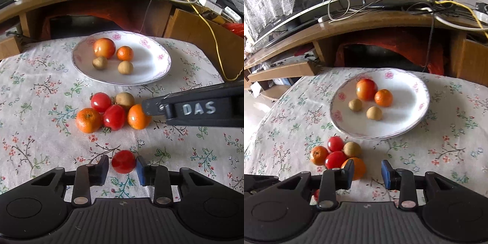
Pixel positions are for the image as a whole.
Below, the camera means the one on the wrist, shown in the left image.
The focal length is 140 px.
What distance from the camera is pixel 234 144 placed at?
0.633ft

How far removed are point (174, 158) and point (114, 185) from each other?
8.9 cm

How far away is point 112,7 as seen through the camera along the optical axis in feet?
1.101

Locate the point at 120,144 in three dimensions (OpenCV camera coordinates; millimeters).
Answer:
(-2, 29, 185)

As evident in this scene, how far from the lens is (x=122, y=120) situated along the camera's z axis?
0.180 meters

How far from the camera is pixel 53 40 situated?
304 mm

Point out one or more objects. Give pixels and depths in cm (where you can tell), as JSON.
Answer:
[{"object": "large tomato", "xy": [104, 48], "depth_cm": 23.1}, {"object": "brown fruit", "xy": [124, 99], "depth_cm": 19.2}, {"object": "yellow cable", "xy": [216, 44]}, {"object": "floral tablecloth", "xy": [29, 112], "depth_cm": 18.9}, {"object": "lone red tomato", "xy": [123, 163], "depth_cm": 14.2}, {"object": "white floral plate", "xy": [153, 75]}]

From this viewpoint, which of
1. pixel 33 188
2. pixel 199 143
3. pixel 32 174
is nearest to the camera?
pixel 33 188

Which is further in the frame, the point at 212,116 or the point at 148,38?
the point at 148,38

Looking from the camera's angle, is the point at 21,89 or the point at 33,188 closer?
the point at 33,188

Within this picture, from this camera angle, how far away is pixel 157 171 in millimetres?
92

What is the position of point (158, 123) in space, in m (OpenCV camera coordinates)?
(0.055, 0.002, 0.206)

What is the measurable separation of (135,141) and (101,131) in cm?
4.9

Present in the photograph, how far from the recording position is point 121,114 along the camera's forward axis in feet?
0.591

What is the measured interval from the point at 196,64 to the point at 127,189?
0.317 metres

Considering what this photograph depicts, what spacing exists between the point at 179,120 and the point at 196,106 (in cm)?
2.0

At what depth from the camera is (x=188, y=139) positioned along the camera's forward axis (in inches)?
7.73

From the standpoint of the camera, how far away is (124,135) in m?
0.192
